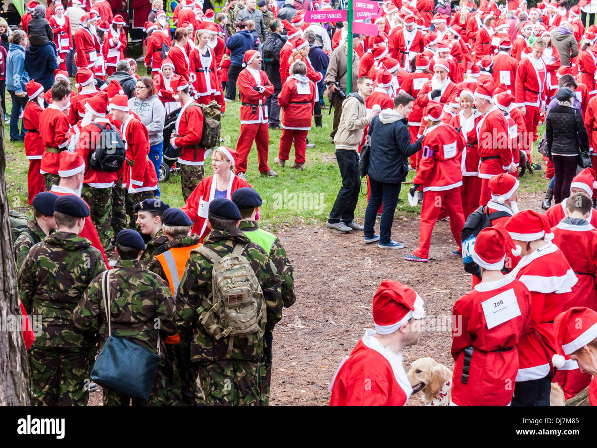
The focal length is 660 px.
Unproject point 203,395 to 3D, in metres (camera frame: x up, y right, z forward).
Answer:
(-1.37, -0.76, 5.29)

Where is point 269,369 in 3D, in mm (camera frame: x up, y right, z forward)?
(-1137, -231, 5172)

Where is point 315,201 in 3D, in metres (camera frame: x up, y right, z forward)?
(0.38, 0.30, 11.32)

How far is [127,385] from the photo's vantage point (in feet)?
14.5

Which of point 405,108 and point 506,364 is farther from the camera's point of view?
point 405,108

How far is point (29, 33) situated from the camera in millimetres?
14506

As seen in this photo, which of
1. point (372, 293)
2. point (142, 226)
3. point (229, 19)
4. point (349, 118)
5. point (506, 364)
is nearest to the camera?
point (506, 364)

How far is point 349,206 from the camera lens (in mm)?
10141

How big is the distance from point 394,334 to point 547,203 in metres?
8.41

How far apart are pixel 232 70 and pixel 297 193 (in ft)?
21.6

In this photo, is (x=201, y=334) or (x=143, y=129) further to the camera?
(x=143, y=129)

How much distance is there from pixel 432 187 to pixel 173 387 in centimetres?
492

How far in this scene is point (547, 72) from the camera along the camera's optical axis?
15010mm

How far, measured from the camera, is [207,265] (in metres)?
4.50

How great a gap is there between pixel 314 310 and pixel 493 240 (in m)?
3.59

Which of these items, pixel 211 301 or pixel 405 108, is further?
pixel 405 108

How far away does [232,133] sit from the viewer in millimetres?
14601

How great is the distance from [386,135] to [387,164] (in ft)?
1.26

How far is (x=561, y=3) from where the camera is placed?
23.0 metres

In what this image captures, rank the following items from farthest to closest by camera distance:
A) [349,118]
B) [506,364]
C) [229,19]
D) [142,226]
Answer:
[229,19], [349,118], [142,226], [506,364]

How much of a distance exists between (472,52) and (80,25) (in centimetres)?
1090

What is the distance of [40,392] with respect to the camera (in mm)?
4804

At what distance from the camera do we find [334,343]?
6828 millimetres
